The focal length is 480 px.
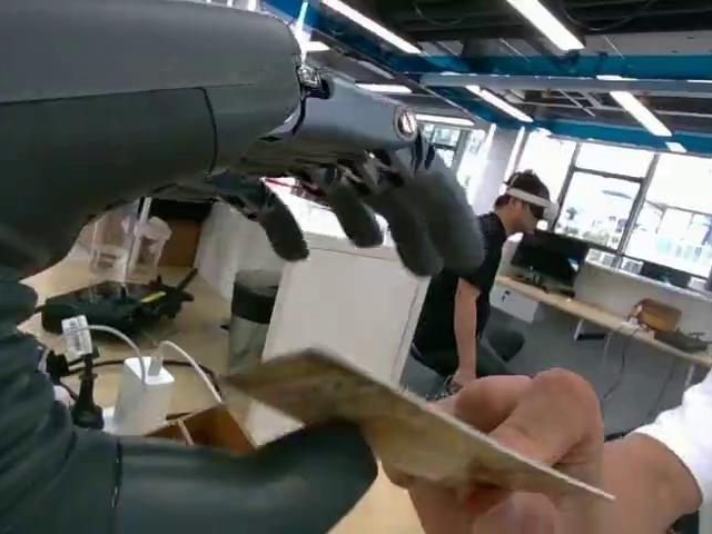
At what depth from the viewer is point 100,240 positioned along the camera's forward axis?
802mm

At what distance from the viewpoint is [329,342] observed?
1.674 feet

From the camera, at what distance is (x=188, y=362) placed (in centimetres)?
64.7

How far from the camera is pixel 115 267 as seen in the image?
810 millimetres

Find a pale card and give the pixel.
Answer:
[397,427]
